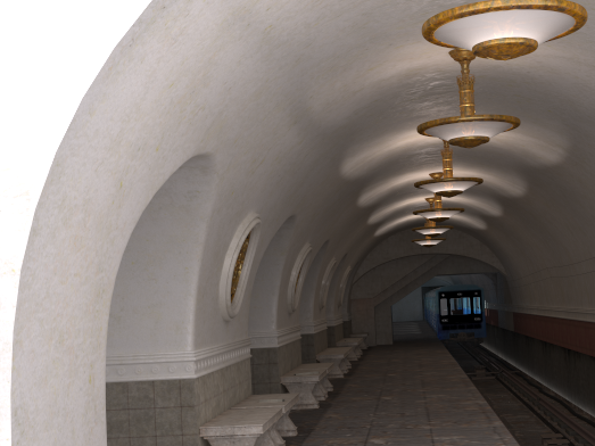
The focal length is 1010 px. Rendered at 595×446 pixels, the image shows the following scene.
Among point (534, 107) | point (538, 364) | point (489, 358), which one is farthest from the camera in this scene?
point (489, 358)

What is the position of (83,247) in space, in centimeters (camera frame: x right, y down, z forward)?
(-127, 15, 610)

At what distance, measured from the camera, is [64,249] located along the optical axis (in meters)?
5.78

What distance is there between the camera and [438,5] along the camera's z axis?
27.1ft

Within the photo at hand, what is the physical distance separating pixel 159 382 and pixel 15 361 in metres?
4.33

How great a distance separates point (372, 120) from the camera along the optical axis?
1229cm

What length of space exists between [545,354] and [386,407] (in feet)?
43.6

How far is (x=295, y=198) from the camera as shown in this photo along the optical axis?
13230 millimetres

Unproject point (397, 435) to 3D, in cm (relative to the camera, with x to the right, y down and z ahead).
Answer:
(119, 252, 1182)

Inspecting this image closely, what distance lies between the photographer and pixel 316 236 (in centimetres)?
1781

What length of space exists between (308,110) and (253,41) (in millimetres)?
2955

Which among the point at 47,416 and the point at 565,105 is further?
the point at 565,105

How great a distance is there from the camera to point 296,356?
17.8 metres

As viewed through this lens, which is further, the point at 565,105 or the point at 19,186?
the point at 565,105

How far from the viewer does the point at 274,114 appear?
29.7 ft

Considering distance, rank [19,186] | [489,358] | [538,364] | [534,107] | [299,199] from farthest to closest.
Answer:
[489,358] > [538,364] > [299,199] > [534,107] > [19,186]

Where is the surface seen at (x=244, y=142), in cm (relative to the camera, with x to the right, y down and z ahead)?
(-46, -70, 889)

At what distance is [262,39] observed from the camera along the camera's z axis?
7082 mm

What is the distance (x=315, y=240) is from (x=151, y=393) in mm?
8805

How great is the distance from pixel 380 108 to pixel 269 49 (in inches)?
181

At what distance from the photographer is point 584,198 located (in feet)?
51.7

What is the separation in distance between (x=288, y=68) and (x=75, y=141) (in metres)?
3.05

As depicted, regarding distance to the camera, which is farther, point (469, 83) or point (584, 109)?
point (584, 109)
